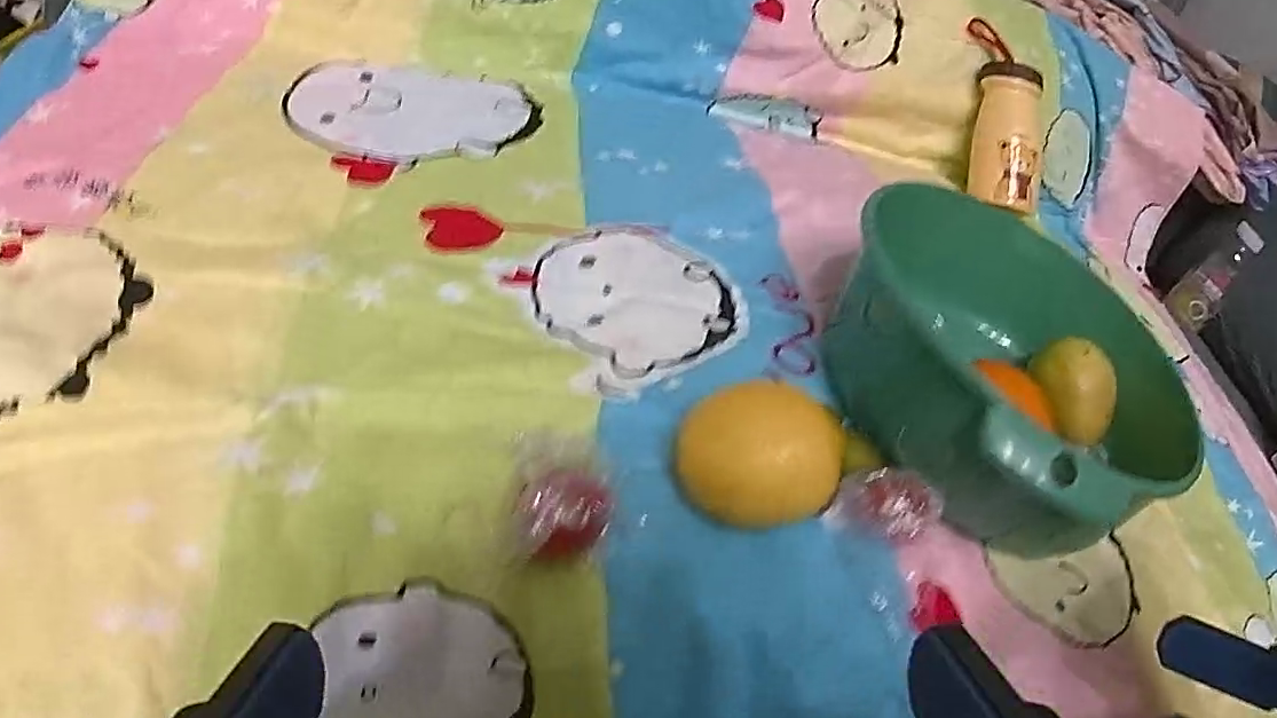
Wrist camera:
Would the green bowl near (921,365) mostly fit inside a crop of the image's left half? no
If the wrist turned the camera toward the green bowl near (921,365), would it be turning right or left? right
